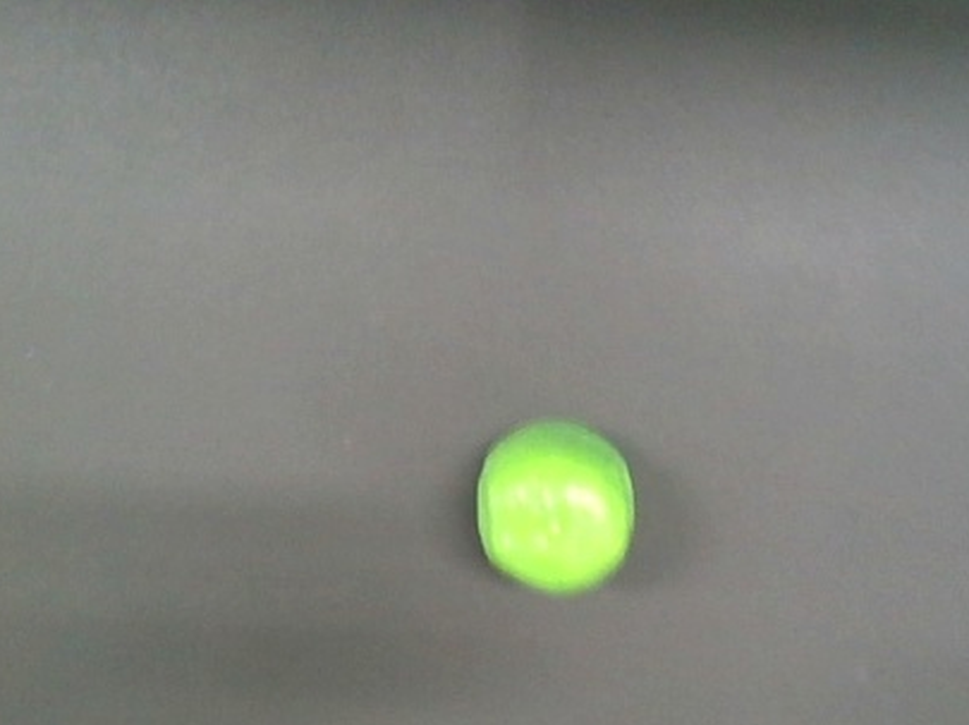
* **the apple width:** 7 cm
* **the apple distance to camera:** 40 cm
